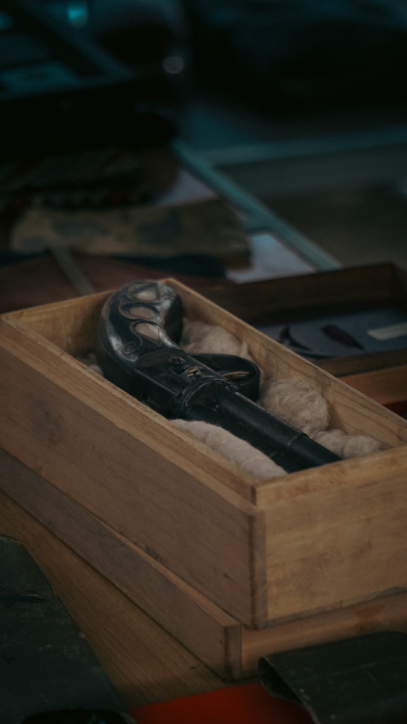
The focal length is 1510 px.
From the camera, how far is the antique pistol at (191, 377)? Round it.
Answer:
37 inches
